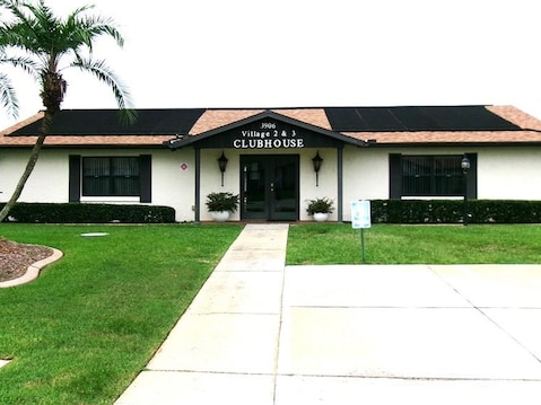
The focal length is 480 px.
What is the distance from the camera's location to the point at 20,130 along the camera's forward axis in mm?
18801

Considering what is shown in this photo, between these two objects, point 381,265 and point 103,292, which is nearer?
point 103,292

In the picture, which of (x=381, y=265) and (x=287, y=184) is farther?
(x=287, y=184)

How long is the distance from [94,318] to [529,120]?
63.4ft

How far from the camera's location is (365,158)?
1768 cm

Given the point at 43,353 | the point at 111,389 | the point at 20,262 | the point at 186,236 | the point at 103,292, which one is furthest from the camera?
the point at 186,236

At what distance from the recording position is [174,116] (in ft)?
68.4

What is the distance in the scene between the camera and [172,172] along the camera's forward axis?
1771cm

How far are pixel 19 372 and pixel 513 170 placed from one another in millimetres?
17448

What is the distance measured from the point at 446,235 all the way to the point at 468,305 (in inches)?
283

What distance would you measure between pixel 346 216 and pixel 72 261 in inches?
430

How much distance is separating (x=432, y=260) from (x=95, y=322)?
6544 mm

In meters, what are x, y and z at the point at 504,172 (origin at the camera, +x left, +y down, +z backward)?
(-8.26, -1.09, -17.53)

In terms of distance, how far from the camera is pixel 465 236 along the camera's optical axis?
1303cm

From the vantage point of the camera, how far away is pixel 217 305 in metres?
6.35

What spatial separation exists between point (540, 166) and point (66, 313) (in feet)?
55.7

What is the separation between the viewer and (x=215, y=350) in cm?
473

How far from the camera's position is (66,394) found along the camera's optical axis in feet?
11.8

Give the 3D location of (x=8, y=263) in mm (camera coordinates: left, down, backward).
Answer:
(4627, 1077, -8328)

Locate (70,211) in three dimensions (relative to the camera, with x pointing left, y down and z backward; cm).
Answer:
(707, 32, -1674)

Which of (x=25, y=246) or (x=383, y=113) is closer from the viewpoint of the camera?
(x=25, y=246)

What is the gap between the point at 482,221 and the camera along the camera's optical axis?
16.6 meters

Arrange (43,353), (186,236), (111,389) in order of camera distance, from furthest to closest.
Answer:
(186,236) → (43,353) → (111,389)
